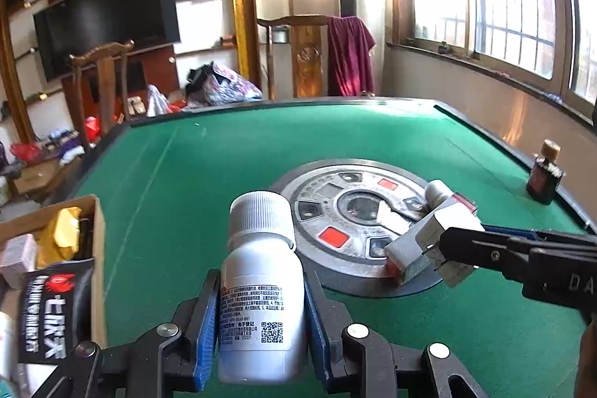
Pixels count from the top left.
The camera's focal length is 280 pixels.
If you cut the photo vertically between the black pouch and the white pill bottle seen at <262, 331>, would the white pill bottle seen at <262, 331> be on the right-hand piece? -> Yes
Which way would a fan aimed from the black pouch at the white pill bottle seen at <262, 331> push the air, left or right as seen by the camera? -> Right
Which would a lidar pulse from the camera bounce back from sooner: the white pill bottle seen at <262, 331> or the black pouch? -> The white pill bottle
